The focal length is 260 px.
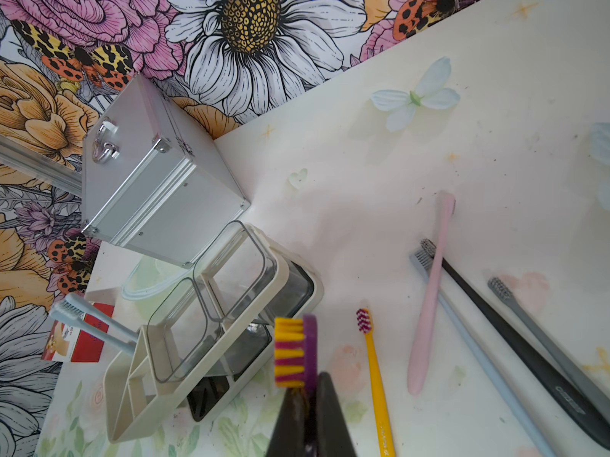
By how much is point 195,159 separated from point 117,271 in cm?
38.9

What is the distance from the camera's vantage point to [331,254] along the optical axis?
12.83 inches

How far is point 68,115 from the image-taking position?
53.3 cm

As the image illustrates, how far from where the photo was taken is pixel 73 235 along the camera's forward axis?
67.4cm

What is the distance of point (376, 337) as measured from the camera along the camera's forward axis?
0.263 metres

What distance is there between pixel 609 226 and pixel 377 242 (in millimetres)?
192

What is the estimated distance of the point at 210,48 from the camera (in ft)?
1.399

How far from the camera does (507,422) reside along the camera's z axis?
0.639ft

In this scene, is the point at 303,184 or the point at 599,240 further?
the point at 303,184

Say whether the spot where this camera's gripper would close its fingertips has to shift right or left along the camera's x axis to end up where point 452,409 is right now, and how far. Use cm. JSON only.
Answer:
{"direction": "right", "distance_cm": 12.5}

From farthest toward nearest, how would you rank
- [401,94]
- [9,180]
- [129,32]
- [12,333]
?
[9,180], [12,333], [129,32], [401,94]

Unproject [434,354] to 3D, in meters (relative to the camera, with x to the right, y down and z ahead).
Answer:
(0.121, 0.110, 0.234)

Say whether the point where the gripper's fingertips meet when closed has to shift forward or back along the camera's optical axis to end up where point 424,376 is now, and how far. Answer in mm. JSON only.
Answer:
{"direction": "forward", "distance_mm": 137}

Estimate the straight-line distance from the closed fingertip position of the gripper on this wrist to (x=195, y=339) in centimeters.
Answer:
19.4

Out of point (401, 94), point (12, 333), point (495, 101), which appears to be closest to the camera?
point (495, 101)

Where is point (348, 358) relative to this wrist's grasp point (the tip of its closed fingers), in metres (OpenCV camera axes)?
(0.045, 0.076, 0.175)

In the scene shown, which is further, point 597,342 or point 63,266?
point 63,266

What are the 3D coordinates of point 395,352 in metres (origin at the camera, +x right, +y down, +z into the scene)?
(0.090, 0.116, 0.250)

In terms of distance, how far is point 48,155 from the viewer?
0.627m

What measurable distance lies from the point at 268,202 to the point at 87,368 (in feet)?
1.567

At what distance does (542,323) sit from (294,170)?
33.7cm

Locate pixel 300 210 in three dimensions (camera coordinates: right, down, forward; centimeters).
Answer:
(-0.6, -2.4, 37.7)

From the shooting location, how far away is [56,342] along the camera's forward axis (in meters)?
0.497

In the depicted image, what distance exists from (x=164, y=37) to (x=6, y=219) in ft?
1.769

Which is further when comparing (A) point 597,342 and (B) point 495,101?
(B) point 495,101

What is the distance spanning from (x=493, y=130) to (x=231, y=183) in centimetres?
35.8

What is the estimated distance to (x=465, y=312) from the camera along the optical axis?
23.5 cm
